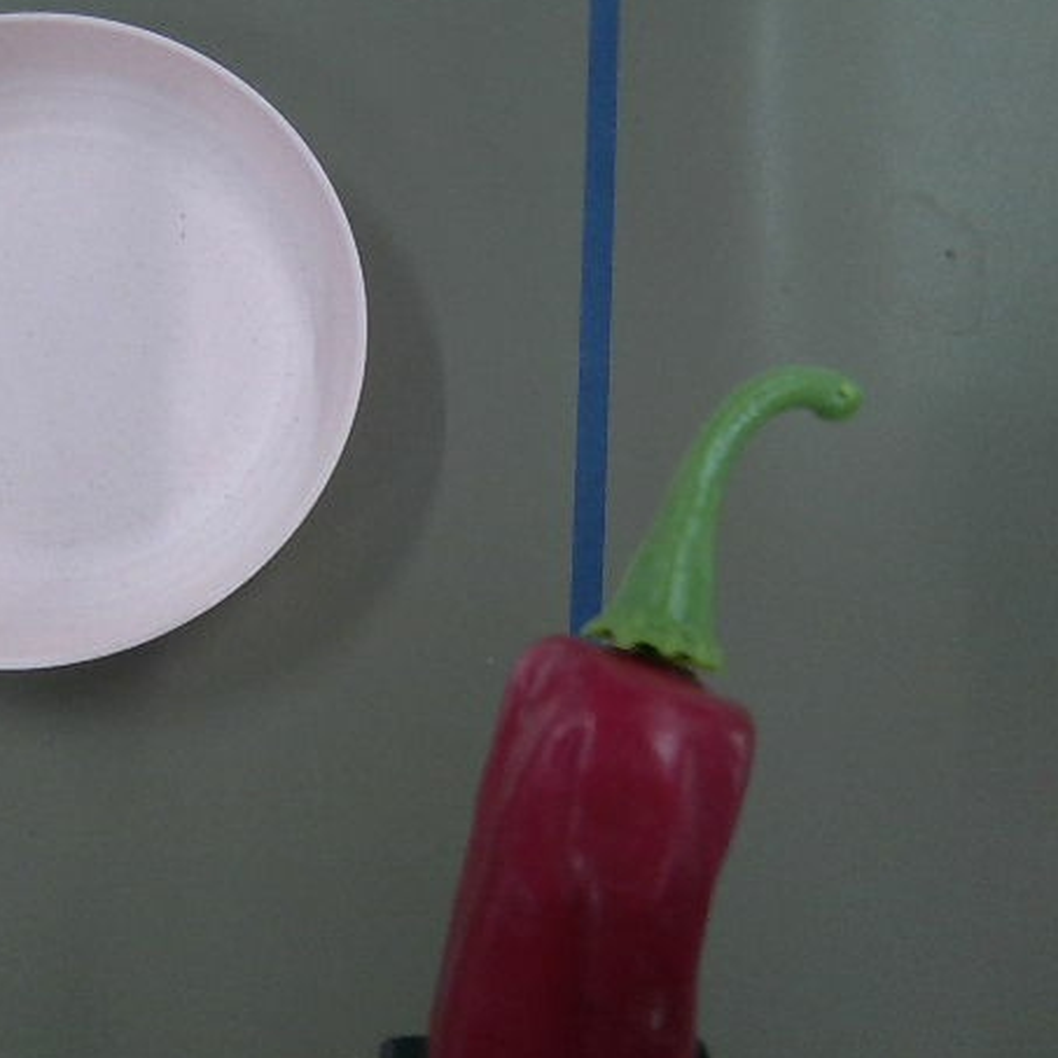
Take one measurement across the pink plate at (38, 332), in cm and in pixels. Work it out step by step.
Physical span ≈ 20.1 cm
Edges: (43, 15), (43, 666)
Apparent span = 666 − 15 = 651 px
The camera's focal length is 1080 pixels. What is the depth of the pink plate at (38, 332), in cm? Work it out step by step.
Depth = focal length × physical span ÷ apparent span = 1080 × 20.1 ÷ 651 = 33.3 cm
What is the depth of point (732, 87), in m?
0.371
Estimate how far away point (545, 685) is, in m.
0.128
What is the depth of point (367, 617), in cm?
33.8
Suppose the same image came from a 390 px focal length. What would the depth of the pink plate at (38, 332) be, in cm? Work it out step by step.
Depth = focal length × physical span ÷ apparent span = 390 × 20.1 ÷ 651 = 12.0 cm
